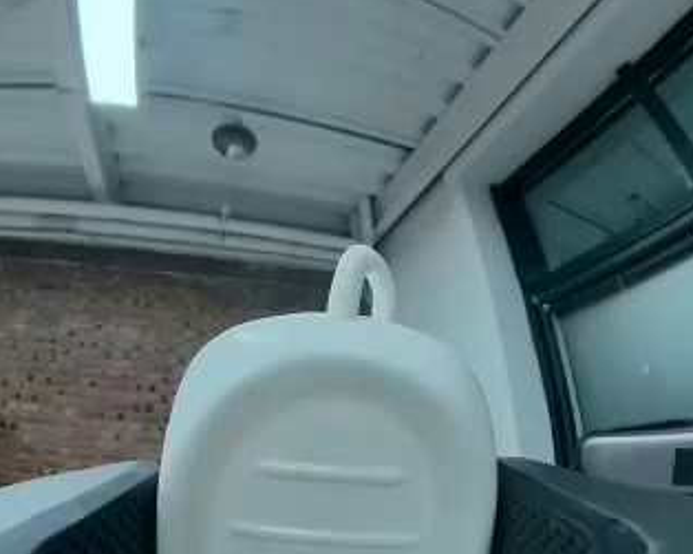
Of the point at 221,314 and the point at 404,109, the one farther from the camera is the point at 221,314.
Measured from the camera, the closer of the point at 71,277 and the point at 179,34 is the point at 179,34.
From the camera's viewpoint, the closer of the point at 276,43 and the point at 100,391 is the point at 276,43.
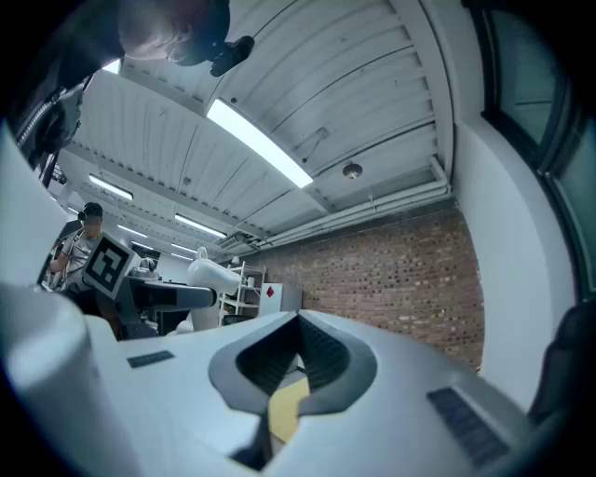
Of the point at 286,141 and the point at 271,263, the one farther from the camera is the point at 271,263.
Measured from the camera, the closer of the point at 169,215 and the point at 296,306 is the point at 296,306.
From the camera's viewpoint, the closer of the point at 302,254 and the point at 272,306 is the point at 272,306.
